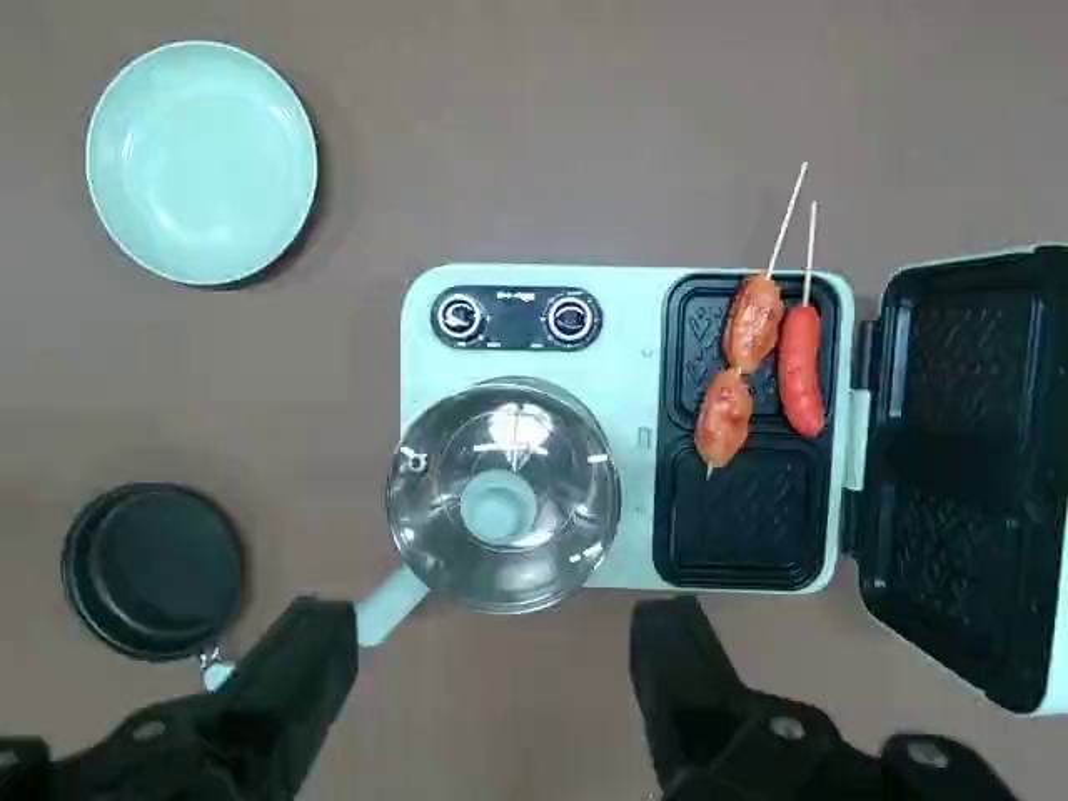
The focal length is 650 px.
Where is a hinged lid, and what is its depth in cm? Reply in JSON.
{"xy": [967, 468], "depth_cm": 39.2}
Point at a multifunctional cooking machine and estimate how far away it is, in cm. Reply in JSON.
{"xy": [643, 418], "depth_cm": 51.0}
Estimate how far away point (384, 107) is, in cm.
54.7
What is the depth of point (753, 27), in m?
0.53
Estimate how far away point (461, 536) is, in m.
0.43
